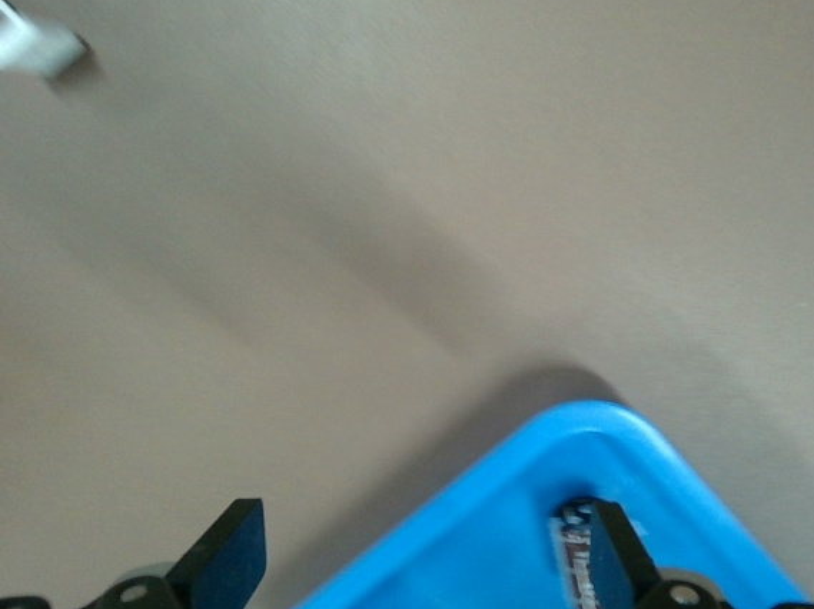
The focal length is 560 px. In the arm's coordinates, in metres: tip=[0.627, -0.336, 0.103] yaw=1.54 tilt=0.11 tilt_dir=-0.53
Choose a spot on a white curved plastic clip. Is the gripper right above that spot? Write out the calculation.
White curved plastic clip: pixel (39, 47)
Where the gripper would land: (452, 411)
Offset right in the image ~ -0.165 m
Offset up in the image ~ 0.165 m
Image right, in the arm's axes = (cos(yaw), sin(yaw)) = (cos(1.54), sin(1.54)) = (0.031, 1.000)
Image up, in the arm's axes = (-sin(yaw), cos(yaw)) = (-1.000, 0.031)
Move = offset right * image right + offset up * image up = -0.165 * (0.031, 1.000) + 0.165 * (-1.000, 0.031) = (-0.170, -0.160) m
Target = tip + move = (0.627, -0.336) + (-0.170, -0.160) = (0.457, -0.496) m
Distance to move = sqrt((-0.170)**2 + (-0.160)**2) = 0.233 m
Lined up (within 0.02 m)? 0.233 >= 0.02, so no
